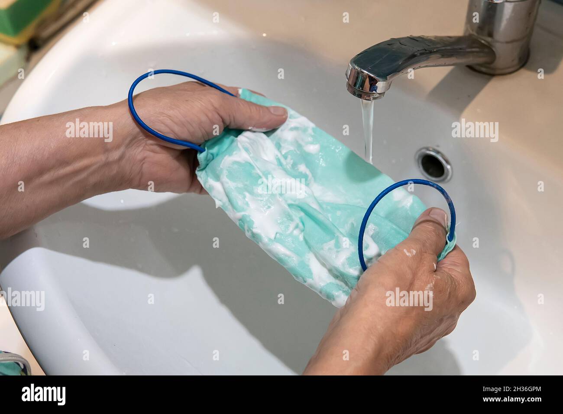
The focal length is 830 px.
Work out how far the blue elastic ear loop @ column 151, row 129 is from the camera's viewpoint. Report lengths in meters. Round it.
0.62 meters

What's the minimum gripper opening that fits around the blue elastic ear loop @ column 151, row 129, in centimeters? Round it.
7 centimeters

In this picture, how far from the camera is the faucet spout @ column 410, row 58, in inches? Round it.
22 inches

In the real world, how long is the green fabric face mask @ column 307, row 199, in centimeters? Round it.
19 centimeters

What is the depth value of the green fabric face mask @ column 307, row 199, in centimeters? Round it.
60 centimeters

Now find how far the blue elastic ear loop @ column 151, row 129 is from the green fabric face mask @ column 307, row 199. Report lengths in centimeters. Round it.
13 centimeters

